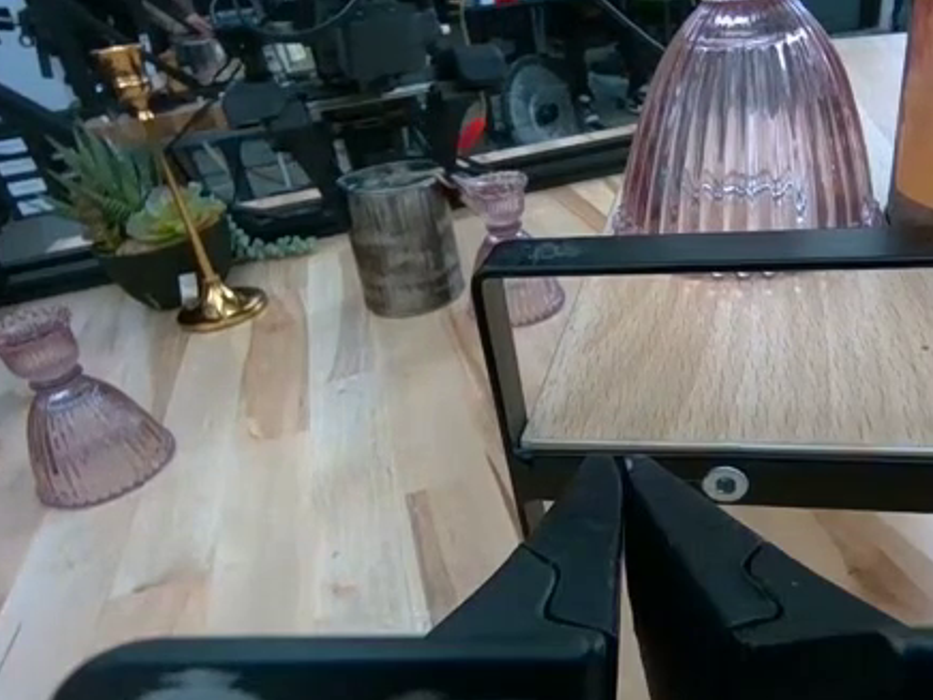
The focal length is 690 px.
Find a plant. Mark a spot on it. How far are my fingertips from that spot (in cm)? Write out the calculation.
Where the fingertips would meet: at (631, 495), depth ≈ 10.9 cm
Plant: at (110, 178), depth ≈ 54.1 cm
Ahead = object depth - fingertip depth = 54.1 - 10.9 = 43.2 cm
Right of the fingertips ≈ -36.9 cm
Down from the fingertips ≈ -17.5 cm
Straight-line distance = sqrt(ahead^2 + right^2 + down^2) = sqrt(43.2^2 + (-36.9)^2 + (-17.5)^2) = 59.4 cm
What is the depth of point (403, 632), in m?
0.267
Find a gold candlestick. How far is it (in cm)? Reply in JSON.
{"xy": [230, 305], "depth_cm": 53.0}
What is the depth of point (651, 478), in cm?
9.7
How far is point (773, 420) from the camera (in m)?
0.116
